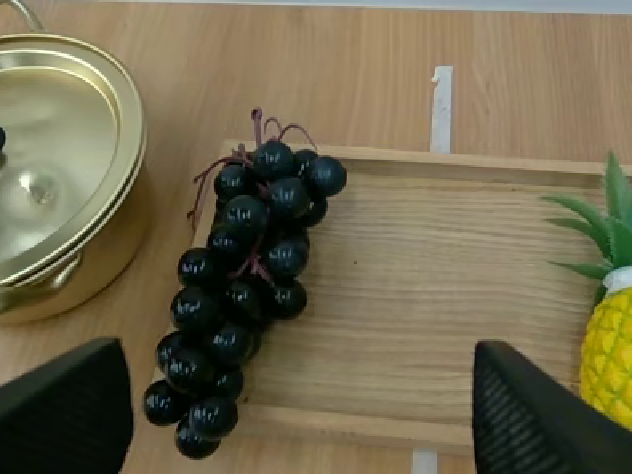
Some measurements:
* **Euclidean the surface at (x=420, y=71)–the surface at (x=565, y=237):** 16 cm
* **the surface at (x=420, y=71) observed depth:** 42 cm
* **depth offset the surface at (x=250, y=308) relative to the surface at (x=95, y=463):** 19 cm
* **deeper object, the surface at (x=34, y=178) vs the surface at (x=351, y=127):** the surface at (x=351, y=127)
